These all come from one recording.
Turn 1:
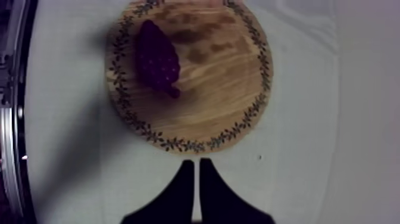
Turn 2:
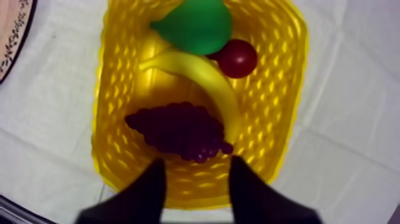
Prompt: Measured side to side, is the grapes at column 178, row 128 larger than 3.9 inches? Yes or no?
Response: No

